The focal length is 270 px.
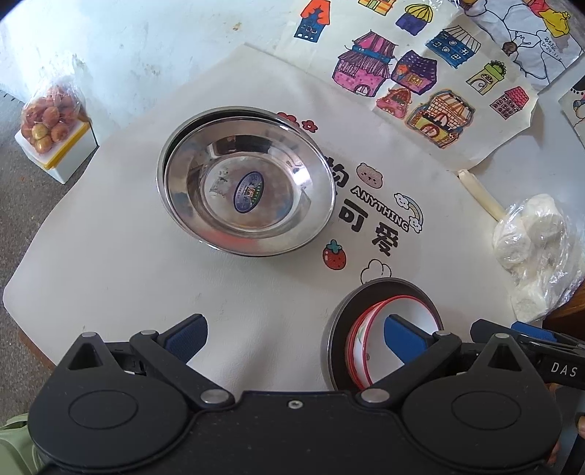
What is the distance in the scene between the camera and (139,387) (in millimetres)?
56

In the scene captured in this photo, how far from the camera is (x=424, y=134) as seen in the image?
37.0cm

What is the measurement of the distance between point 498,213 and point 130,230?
1.757ft

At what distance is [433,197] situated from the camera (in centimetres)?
35.6

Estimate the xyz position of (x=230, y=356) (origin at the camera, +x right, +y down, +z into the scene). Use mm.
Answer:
(-53, 85, 206)

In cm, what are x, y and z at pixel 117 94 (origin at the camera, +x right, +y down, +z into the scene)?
(-49.2, -43.6, 54.3)

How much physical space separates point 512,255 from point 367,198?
0.915 ft

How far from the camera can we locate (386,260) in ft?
0.95

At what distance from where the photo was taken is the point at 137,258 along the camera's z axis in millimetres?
207

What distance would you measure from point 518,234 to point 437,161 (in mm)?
180

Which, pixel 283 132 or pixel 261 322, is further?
pixel 283 132

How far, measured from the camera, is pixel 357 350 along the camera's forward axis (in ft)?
0.60

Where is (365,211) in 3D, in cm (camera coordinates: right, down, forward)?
(8.0, -4.6, 30.2)

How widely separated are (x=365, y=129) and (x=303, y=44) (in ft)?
0.54

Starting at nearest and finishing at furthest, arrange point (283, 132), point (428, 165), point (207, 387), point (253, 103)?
point (207, 387)
point (283, 132)
point (253, 103)
point (428, 165)

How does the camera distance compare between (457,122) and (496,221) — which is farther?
(496,221)

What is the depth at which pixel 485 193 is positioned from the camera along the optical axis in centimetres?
37.9

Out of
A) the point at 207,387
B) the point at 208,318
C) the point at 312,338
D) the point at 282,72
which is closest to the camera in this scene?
the point at 207,387

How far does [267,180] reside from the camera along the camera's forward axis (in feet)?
0.86

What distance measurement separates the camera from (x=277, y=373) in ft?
0.70

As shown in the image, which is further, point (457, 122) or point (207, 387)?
point (457, 122)

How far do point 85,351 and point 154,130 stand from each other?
0.26 metres

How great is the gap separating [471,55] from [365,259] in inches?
12.32
